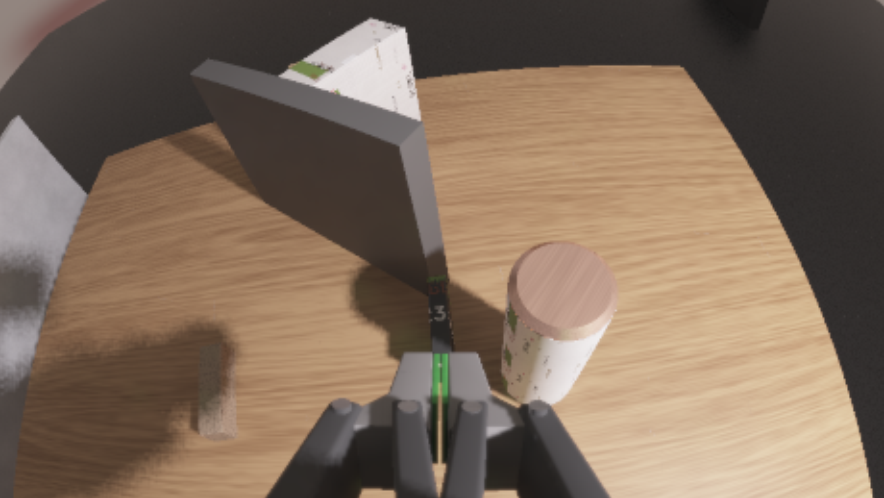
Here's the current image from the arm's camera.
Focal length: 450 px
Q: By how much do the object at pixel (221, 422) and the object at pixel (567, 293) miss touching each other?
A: 21 cm.
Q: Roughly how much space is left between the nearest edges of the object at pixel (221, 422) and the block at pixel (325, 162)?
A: 13 cm.
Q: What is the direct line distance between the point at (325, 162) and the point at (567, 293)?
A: 17 cm.
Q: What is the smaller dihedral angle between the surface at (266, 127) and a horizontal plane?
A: 90°.
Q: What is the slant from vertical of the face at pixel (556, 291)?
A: 90°.
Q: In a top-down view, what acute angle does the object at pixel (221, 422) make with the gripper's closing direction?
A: 78°.
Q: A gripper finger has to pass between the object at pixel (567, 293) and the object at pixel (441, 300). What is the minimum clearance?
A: 3 cm.
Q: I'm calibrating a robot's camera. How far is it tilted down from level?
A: 56°.
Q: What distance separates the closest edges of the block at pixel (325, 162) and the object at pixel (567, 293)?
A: 7 cm.
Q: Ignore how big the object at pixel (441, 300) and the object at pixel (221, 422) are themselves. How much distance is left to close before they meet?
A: 16 cm.
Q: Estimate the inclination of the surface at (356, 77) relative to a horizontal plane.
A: 90°.
